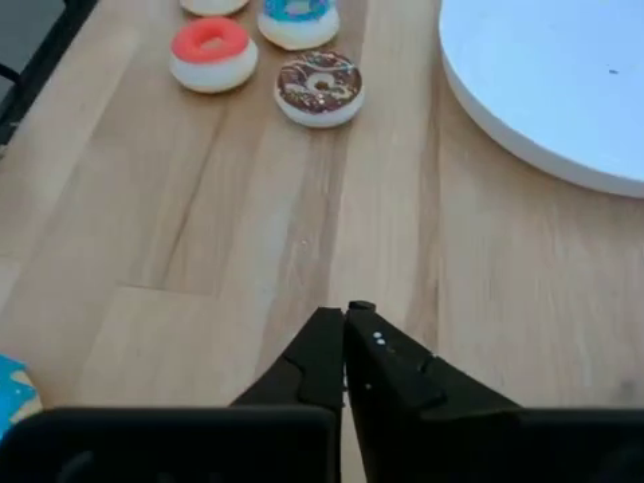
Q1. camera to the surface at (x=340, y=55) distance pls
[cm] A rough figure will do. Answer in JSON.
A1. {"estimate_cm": 24}

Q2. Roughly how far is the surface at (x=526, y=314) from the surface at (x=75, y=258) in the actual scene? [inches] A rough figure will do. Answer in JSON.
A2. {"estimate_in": 8}

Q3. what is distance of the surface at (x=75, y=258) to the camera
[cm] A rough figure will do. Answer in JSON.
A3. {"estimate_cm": 19}

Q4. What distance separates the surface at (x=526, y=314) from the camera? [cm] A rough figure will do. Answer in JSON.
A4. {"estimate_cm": 18}

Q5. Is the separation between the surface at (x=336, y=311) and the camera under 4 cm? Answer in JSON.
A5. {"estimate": false}

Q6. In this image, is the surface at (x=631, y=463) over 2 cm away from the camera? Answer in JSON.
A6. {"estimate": true}

